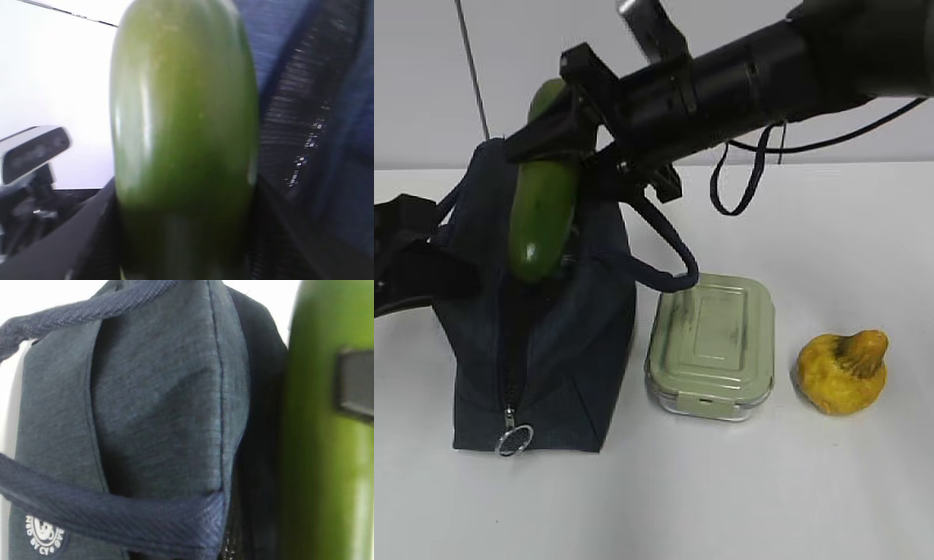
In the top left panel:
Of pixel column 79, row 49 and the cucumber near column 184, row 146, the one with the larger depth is pixel column 79, row 49.
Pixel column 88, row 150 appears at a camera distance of 71.2 cm.
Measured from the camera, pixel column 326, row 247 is 6.7 cm away.
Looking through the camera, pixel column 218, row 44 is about 8.4 cm away.
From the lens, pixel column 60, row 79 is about 61.4 cm away.
